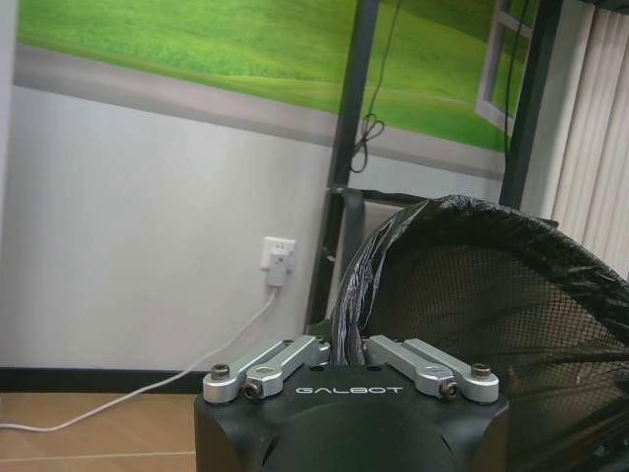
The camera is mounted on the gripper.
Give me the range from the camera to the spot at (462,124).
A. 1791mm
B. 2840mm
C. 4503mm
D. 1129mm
D.
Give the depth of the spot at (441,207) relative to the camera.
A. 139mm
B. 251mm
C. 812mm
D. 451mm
B.
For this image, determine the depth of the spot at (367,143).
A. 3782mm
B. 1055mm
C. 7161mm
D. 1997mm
B.
